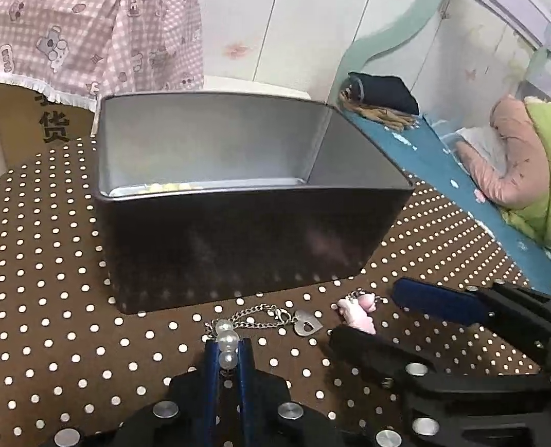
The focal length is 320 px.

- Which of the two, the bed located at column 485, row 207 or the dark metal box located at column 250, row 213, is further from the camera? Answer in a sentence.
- Between the bed located at column 485, row 207 and the dark metal box located at column 250, row 213, the one lying at greater depth is the bed.
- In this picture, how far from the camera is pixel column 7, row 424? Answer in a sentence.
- The estimated depth of pixel column 7, row 424 from the camera is 73 mm.
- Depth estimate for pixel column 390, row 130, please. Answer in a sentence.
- In this image, the depth of pixel column 390, row 130 is roughly 1292 mm.
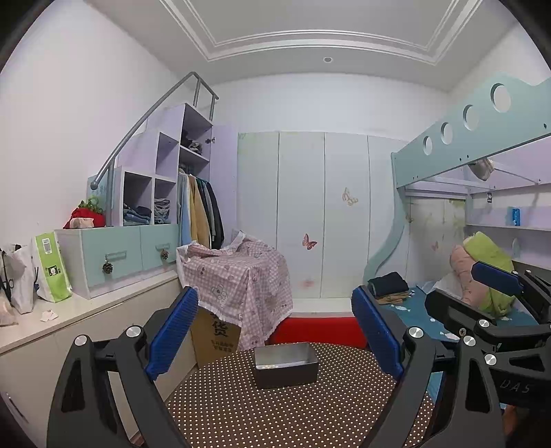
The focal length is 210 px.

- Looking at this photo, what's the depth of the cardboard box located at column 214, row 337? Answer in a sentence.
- The range from the camera to the cardboard box located at column 214, row 337 is 1176 mm.
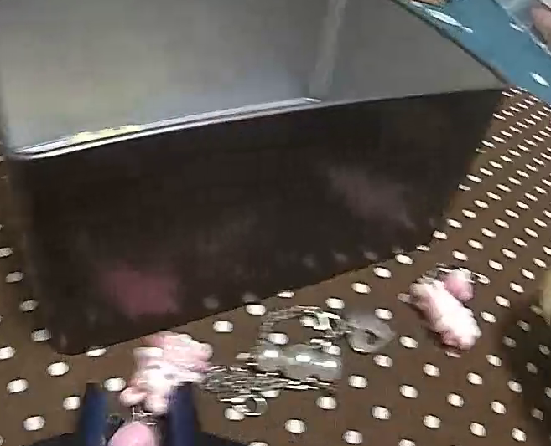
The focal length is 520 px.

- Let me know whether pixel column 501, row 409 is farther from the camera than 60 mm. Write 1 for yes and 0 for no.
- 1
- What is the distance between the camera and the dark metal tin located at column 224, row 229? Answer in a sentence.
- From the lens, the dark metal tin located at column 224, row 229 is about 123 mm away.
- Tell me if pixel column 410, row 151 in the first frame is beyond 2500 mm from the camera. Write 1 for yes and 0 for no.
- 0
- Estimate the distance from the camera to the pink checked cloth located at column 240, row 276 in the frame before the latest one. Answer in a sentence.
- The pink checked cloth located at column 240, row 276 in the frame before the latest one has a depth from the camera of 1085 mm.
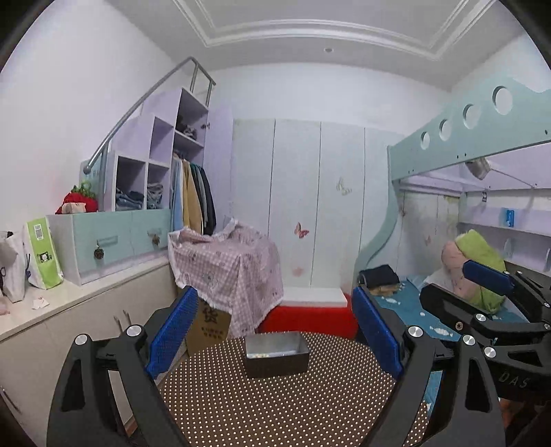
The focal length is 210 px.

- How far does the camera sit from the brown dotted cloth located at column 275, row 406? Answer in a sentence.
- The brown dotted cloth located at column 275, row 406 sits 317 mm from the camera.
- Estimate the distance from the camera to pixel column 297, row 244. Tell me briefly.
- Pixel column 297, row 244 is at a depth of 1823 mm.
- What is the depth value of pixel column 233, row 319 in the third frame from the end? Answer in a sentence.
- In camera coordinates, pixel column 233, row 319 in the third frame from the end has a depth of 1043 mm.
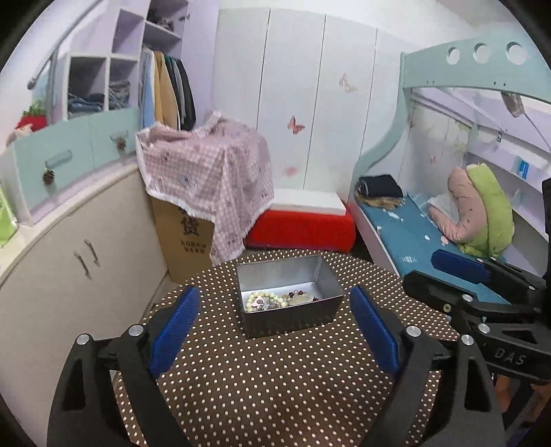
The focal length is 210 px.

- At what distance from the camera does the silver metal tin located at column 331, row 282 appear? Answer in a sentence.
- The camera's distance to the silver metal tin located at column 331, row 282 comes out to 322 mm.
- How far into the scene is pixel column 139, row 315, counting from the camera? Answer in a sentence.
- Along the camera's viewing axis, pixel column 139, row 315 is 901 mm out.
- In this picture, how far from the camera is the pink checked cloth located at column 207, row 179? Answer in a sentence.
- Along the camera's viewing axis, the pink checked cloth located at column 207, row 179 is 827 mm out.
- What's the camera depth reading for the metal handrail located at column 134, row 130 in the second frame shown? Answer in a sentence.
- Looking through the camera, the metal handrail located at column 134, row 130 in the second frame shown is about 866 mm away.
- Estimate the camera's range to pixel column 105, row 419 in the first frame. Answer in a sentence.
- The estimated depth of pixel column 105, row 419 in the first frame from the camera is 94 mm.
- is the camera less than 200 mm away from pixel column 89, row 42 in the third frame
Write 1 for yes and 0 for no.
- 1
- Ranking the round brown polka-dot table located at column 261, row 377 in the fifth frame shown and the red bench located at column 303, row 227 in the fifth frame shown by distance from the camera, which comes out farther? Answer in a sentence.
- When the round brown polka-dot table located at column 261, row 377 in the fifth frame shown and the red bench located at column 303, row 227 in the fifth frame shown are compared by camera distance, the farther is the red bench.
